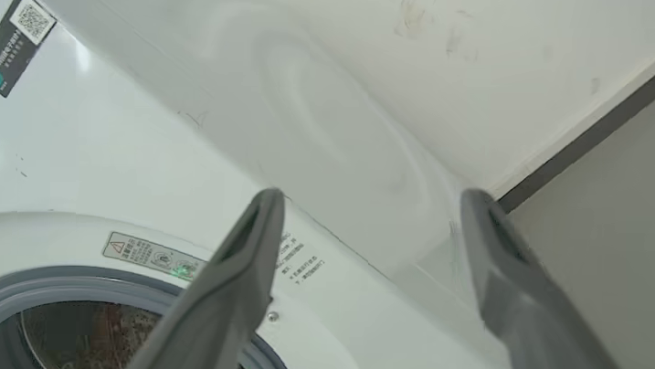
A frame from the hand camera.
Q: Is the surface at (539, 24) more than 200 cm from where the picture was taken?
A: no
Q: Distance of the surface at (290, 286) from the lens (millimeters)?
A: 345 mm
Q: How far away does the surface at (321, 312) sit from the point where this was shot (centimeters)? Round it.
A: 36 cm
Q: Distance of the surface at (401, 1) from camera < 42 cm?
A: no
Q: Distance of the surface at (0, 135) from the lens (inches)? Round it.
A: 12 in
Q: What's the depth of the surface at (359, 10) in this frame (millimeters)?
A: 840 mm
